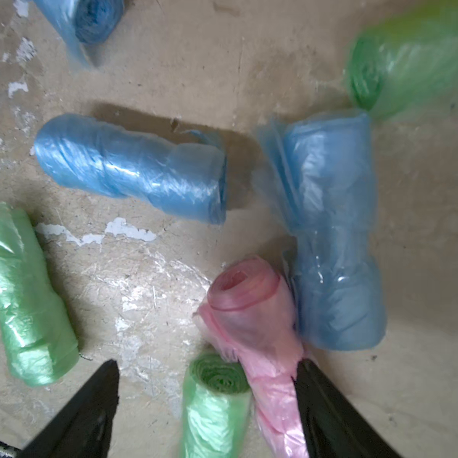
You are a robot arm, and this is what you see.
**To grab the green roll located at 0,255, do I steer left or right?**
I'm going with left.

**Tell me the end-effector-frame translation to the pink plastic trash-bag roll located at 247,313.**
18 mm to the right, 2 mm up and 27 mm forward, relative to the hand.

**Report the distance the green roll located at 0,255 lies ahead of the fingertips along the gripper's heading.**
Around 66 mm to go.

